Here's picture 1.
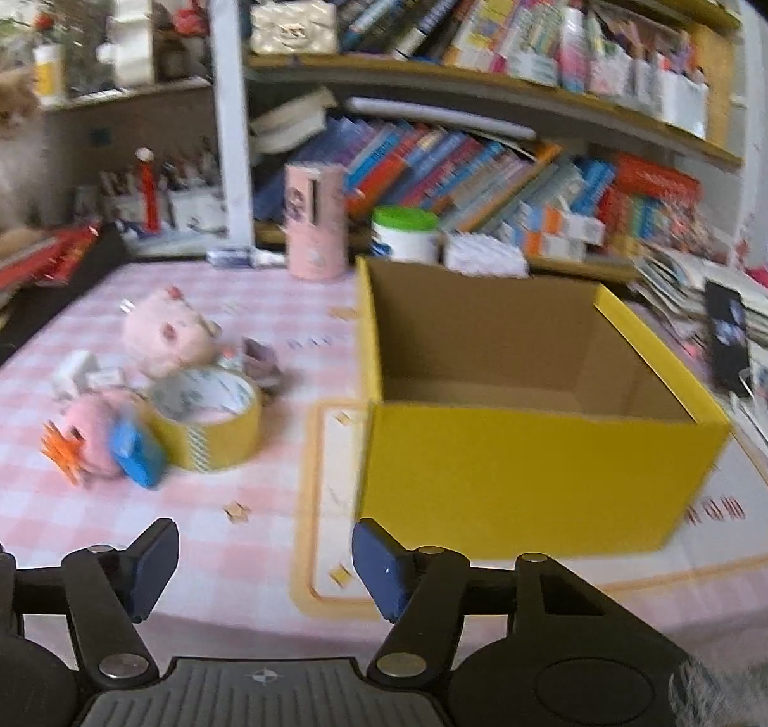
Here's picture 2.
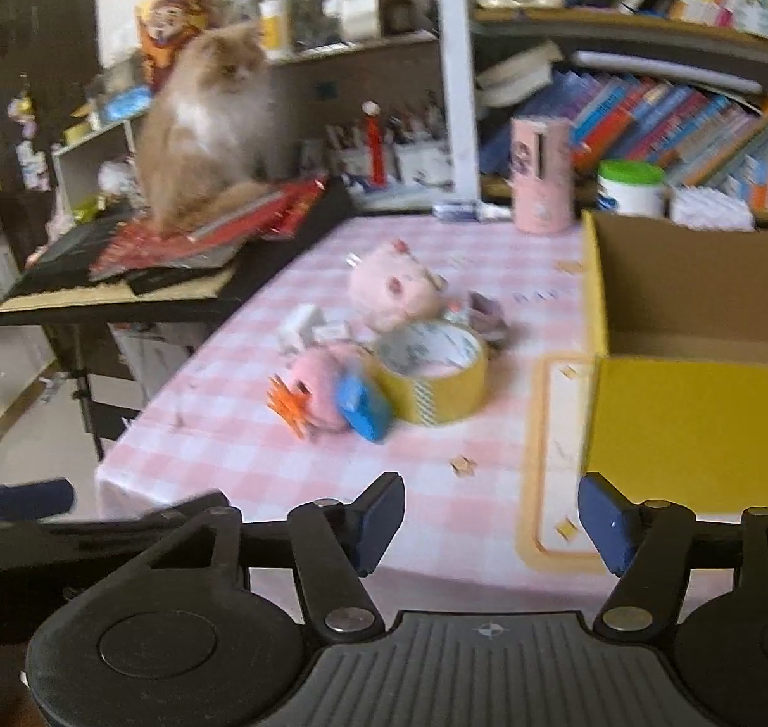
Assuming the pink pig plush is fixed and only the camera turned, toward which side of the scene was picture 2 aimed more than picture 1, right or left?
Left.

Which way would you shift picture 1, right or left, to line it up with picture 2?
Right.

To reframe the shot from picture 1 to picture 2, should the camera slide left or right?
Left.

